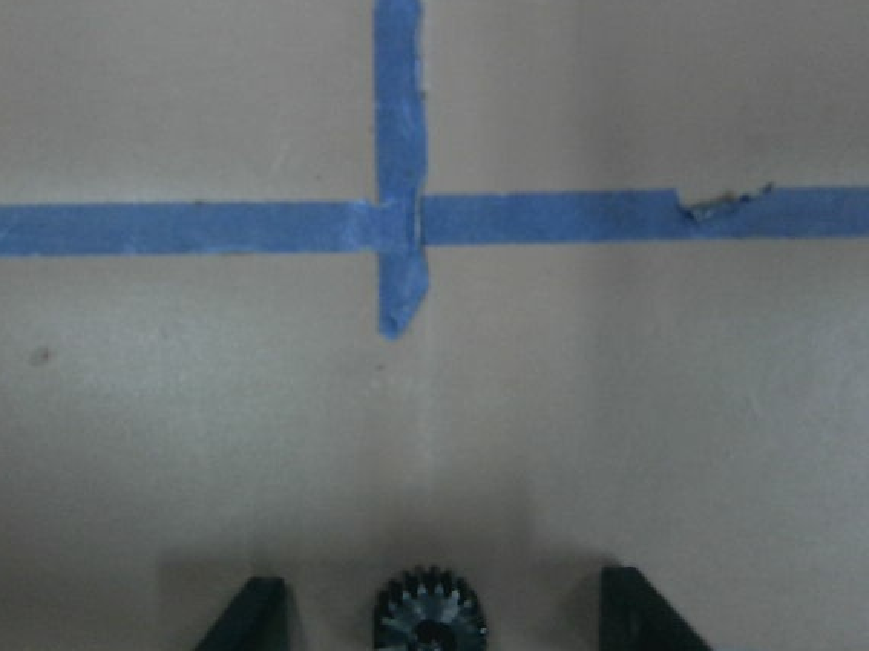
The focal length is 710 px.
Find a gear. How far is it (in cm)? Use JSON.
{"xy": [431, 630], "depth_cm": 13.9}
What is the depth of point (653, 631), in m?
0.123
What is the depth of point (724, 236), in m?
0.142
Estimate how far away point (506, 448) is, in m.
0.144
